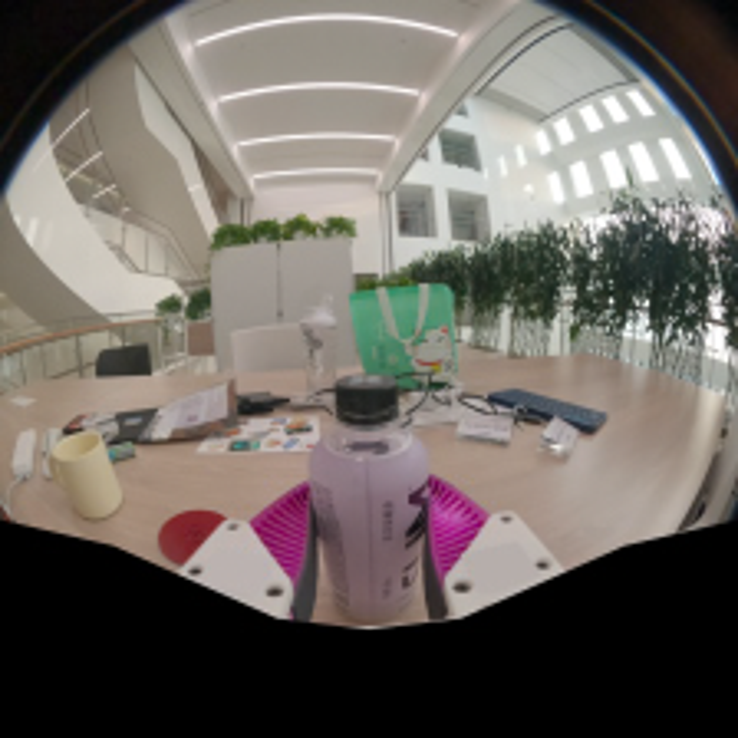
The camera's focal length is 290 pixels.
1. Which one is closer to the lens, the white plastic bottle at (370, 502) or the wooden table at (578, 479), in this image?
white plastic bottle
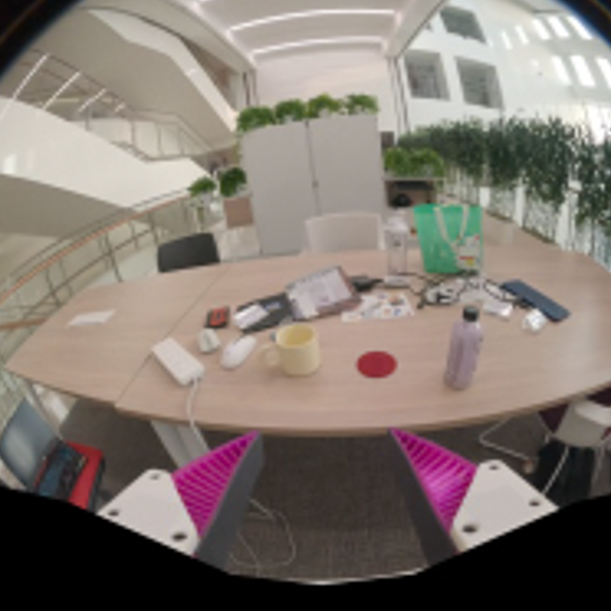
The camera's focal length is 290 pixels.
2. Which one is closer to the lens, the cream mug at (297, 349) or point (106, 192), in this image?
cream mug at (297, 349)
